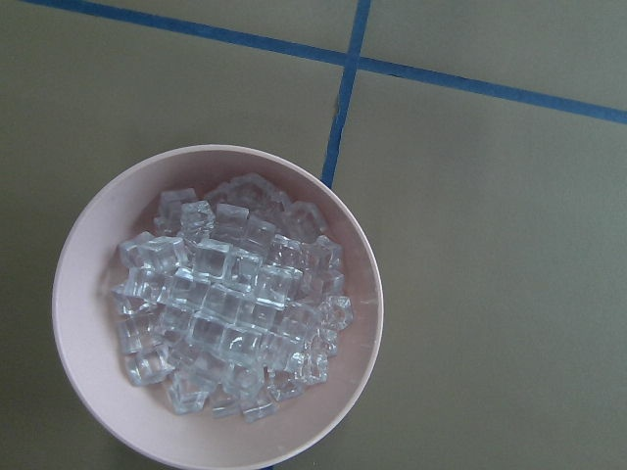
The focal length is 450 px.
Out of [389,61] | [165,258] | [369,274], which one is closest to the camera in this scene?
[369,274]

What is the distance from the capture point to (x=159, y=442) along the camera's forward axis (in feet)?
0.964

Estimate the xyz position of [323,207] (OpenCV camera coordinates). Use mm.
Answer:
(6, -18, 302)

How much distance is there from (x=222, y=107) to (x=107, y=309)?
0.178 meters

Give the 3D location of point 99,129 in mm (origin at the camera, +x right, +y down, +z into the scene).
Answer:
(-175, -84, 367)

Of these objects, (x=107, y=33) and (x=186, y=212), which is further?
(x=107, y=33)

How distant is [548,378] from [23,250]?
1.460 ft

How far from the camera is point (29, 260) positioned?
1.219 feet

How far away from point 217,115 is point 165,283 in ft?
0.469

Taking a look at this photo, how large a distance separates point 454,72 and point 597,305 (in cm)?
22.3

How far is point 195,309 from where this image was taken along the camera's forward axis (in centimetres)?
31.4

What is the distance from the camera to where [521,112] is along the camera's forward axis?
364 millimetres

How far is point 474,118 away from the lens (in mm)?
365

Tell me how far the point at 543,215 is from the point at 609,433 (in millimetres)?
190

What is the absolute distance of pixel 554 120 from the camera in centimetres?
36.4

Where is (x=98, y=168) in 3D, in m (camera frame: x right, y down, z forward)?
(-0.176, -0.053, 0.368)

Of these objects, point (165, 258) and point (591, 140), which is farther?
point (591, 140)

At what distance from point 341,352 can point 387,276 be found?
80 mm

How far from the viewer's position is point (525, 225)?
14.48 inches

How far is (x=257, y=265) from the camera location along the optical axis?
0.310 meters

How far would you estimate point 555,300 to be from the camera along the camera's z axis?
370 millimetres

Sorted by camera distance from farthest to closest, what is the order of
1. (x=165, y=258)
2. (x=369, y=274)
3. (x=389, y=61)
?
(x=389, y=61)
(x=165, y=258)
(x=369, y=274)

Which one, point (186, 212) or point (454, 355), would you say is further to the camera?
point (454, 355)
